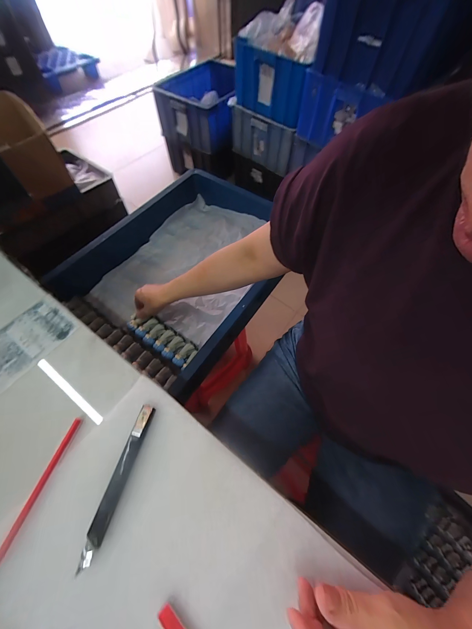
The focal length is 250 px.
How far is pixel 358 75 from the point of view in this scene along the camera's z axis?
99.1cm

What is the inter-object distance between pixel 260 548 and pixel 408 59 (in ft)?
4.00

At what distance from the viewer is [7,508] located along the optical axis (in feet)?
0.80

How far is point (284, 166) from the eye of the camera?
138.5 cm

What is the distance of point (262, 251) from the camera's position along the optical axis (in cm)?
38.6

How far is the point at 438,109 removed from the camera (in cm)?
16.7

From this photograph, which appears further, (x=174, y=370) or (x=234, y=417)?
(x=174, y=370)

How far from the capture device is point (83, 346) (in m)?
0.32

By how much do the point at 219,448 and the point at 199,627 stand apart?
12.7cm

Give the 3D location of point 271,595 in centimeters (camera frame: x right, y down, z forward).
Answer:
(3.0, 23.7, 21.3)

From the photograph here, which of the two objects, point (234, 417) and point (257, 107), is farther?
point (257, 107)

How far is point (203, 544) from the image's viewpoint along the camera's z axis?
9.06 inches

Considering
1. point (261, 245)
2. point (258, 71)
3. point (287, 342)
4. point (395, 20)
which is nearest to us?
point (261, 245)

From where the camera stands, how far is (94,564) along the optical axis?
0.22 meters

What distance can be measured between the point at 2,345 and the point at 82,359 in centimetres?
11.4

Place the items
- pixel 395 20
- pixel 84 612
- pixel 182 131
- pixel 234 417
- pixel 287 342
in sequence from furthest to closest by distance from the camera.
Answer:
pixel 182 131, pixel 395 20, pixel 287 342, pixel 234 417, pixel 84 612

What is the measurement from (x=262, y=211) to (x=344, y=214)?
1.901 ft

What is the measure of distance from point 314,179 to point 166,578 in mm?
382

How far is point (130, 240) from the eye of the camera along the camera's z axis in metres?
0.70

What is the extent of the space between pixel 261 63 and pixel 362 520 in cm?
188.3

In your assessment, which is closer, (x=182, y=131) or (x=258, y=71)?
(x=258, y=71)

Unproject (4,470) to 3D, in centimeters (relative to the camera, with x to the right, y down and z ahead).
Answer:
(-23.9, 16.1, 26.0)

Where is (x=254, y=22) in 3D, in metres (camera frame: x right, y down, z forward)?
(0.088, -1.412, 1.219)
